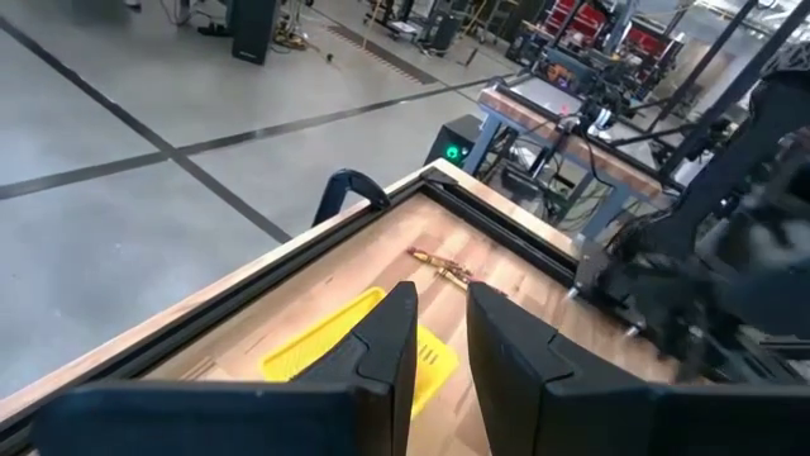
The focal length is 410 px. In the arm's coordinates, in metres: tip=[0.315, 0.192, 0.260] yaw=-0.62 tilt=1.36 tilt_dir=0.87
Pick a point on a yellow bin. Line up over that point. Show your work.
Yellow bin: at (308, 347)
Where the gripper would land: below the image
Gap right in the image ≈ -0.021 m
Gap up in the image ≈ 0.159 m
Image right, in the arm's axes = (cos(yaw), sin(yaw)) = (cos(-0.62), sin(-0.62)) = (0.814, -0.581)
Image up, in the arm's axes = (-sin(yaw), cos(yaw)) = (0.581, 0.814)
Move = gap right × image right + gap up × image up = -0.021 × (0.814, -0.581) + 0.159 × (0.581, 0.814) = (0.075, 0.142) m
Goal = tip + move = (0.315, 0.192) + (0.075, 0.142) = (0.390, 0.334) m
Distance to move = √(0.075² + 0.142²) = 0.161 m
Lined up to begin with (within 0.02 m)? 0.161 ≥ 0.02, so no
